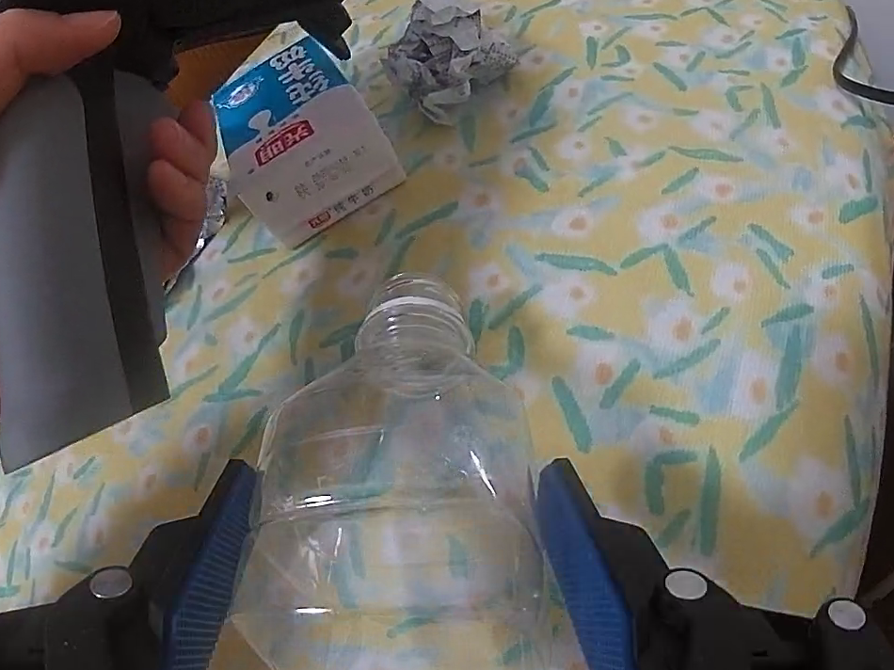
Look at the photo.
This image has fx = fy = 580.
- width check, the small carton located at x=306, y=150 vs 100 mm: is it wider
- no
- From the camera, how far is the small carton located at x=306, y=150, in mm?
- Around 219 mm.
